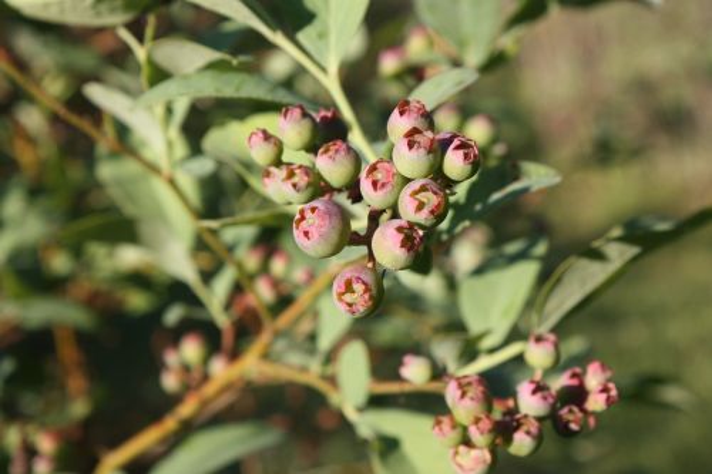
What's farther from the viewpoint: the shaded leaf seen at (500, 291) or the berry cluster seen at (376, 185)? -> The shaded leaf.
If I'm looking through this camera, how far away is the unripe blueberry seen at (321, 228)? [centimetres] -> 21.0 centimetres.
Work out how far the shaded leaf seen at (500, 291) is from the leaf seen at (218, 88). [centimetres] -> 8.1 centimetres.
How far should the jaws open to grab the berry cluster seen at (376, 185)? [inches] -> 1.4 inches.
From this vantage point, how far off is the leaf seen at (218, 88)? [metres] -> 0.233 metres.
